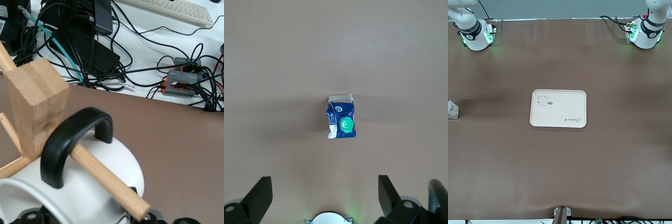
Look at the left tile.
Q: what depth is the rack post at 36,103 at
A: I'd say 11.2 centimetres.
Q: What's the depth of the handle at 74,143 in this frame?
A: Looks like 11.9 centimetres.
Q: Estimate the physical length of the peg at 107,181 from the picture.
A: Best guess, 5.1 centimetres.
